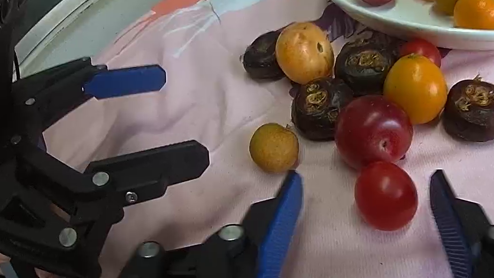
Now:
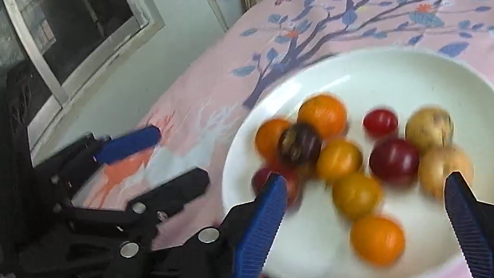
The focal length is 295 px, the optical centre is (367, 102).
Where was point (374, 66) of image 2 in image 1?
out of view
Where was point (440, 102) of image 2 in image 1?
out of view
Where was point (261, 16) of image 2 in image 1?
out of view
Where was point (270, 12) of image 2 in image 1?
out of view
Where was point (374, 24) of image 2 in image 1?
out of view
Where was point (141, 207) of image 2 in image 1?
on the gripper
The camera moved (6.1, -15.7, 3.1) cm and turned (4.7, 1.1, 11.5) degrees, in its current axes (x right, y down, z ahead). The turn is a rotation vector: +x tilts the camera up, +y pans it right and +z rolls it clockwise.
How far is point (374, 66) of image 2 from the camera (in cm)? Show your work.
Same point in image 1: out of view, so can't triangulate
Depth by eye ~ 32.6 cm
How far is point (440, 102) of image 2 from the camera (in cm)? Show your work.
Same point in image 1: out of view, so can't triangulate
Depth by eye ~ 28.3 cm
